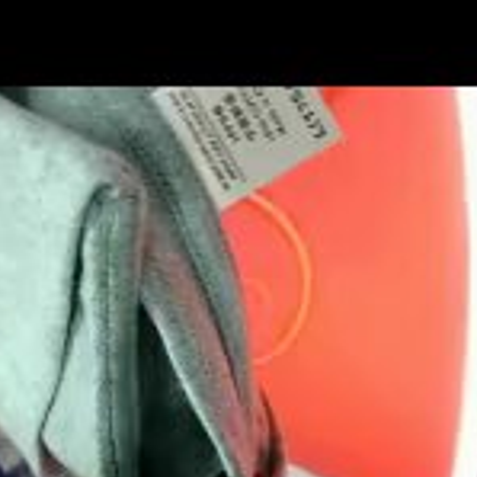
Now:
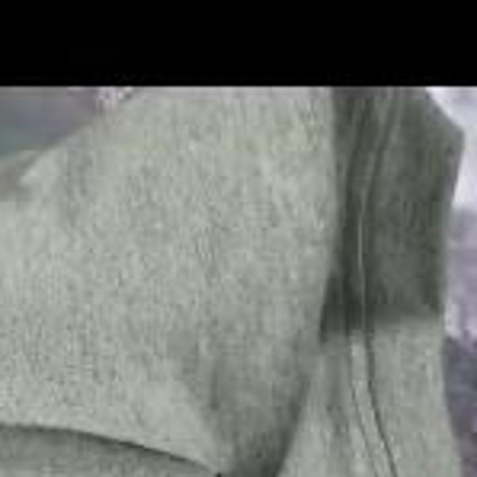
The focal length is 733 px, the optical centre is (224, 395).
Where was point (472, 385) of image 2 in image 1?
out of view
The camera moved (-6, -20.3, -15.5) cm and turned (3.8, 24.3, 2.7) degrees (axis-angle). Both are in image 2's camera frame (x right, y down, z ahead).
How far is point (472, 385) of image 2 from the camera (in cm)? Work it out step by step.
Match in image 1: out of view, so can't triangulate
Depth by eye ≈ 23.9 cm
